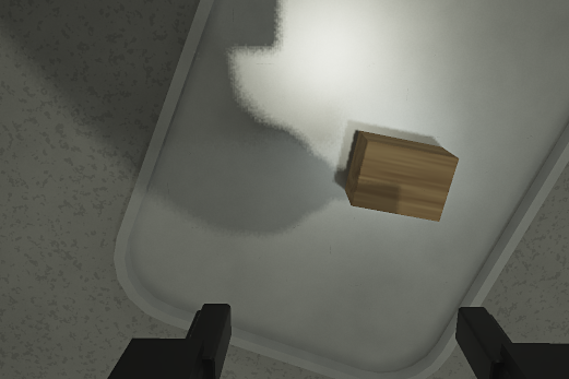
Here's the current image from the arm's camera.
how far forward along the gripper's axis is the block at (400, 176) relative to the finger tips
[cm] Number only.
10.7
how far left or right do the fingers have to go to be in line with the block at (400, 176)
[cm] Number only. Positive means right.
3.9
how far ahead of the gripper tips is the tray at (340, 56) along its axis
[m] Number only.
0.130
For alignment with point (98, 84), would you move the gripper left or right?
left
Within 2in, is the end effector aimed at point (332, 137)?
Yes
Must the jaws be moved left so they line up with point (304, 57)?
Yes
